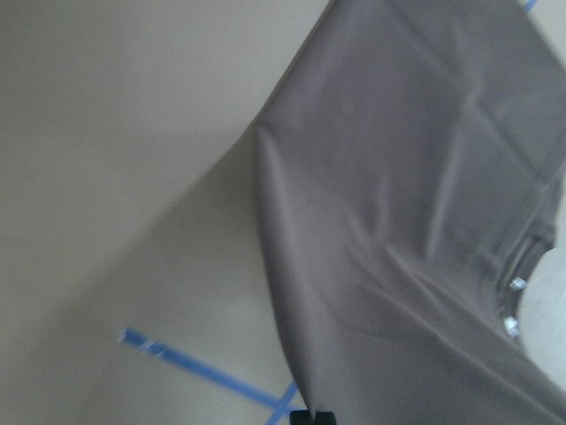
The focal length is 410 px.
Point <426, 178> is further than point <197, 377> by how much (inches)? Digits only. 2.3
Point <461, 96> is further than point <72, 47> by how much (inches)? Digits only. 5.0
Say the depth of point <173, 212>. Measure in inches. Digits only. 12.0
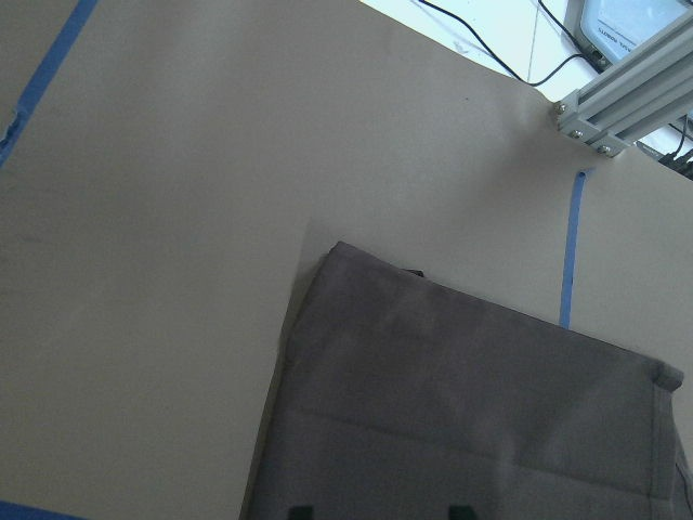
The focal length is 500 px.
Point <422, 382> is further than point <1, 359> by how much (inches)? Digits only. 3.2
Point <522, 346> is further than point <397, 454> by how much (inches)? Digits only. 2.3
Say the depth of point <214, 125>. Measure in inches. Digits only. 13.1
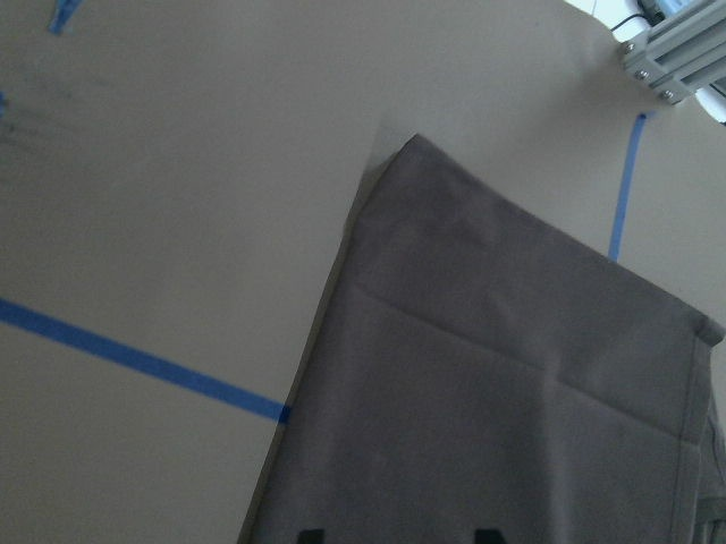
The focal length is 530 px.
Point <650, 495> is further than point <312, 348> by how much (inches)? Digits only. 3.2
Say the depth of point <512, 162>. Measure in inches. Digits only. 15.3
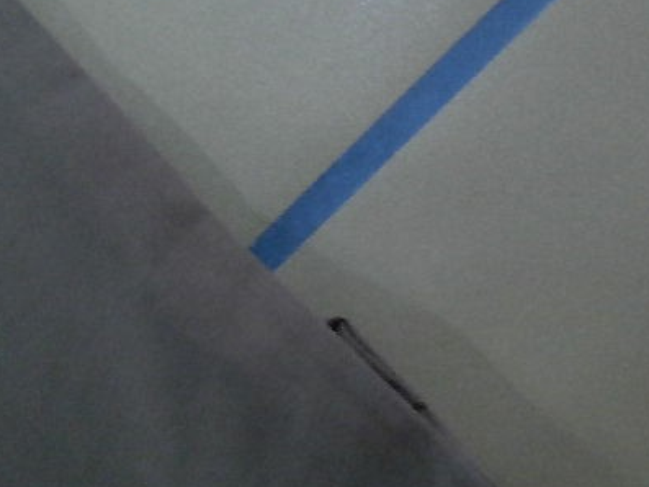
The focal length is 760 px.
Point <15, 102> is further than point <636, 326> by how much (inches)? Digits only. 2.0
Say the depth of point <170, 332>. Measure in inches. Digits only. 7.9
